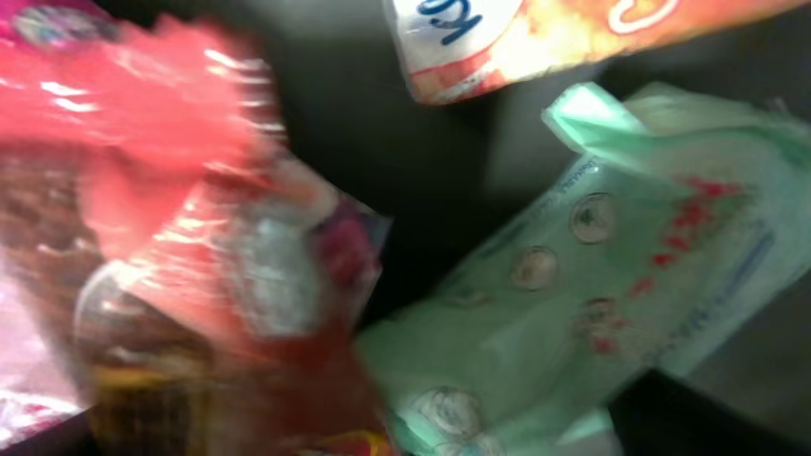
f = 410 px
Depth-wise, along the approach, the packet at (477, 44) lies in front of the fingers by 1.0 cm.
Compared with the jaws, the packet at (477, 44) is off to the right.
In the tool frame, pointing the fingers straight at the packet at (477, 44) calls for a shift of 1.3 cm right and 6.9 cm up.
